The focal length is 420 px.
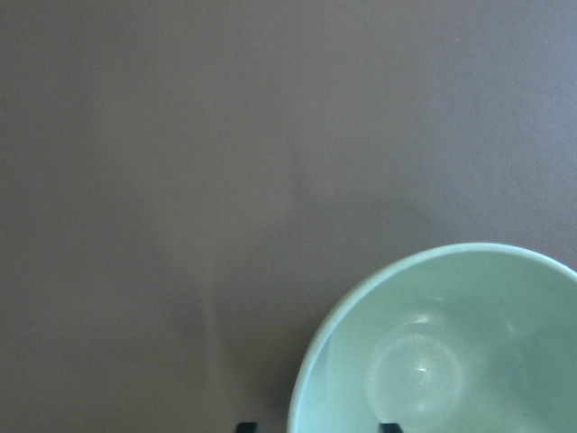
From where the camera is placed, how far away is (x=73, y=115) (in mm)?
187

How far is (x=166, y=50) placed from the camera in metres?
0.191

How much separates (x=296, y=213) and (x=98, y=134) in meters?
0.096

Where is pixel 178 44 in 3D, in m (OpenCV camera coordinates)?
(-0.050, -0.080, 0.192)

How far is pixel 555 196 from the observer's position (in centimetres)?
20.7

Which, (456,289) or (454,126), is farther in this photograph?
(454,126)

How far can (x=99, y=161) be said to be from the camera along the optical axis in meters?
0.188

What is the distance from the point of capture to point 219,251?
0.629ft

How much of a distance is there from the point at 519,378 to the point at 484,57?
5.94 inches

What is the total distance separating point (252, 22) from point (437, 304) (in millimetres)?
153

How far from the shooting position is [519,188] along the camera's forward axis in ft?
0.672

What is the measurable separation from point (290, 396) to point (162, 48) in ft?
0.558

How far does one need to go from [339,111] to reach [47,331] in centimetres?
16.5

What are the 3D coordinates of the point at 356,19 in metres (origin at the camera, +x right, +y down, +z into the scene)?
(0.032, -0.095, 0.199)

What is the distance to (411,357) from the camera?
0.192 meters

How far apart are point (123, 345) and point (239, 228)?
7.3 cm

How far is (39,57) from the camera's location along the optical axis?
0.186 meters

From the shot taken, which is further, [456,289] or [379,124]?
[379,124]

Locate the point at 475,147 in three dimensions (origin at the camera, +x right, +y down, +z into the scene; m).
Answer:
(0.090, -0.035, 0.203)

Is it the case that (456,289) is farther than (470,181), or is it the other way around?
(470,181)

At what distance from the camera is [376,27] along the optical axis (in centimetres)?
20.0
